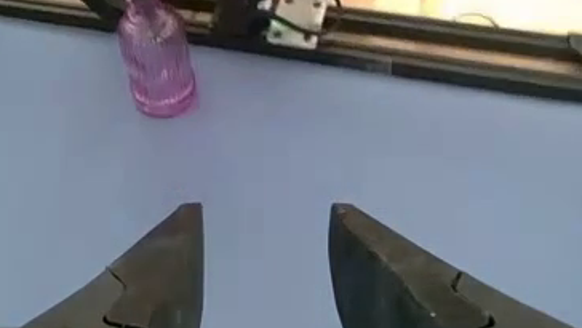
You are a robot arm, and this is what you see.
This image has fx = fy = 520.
Left or right of the gripper: the purple vase @ (157, 61)?
left
Would moving the gripper 17cm in its pointing direction leave it still before the purple vase @ (157, 61)?
yep
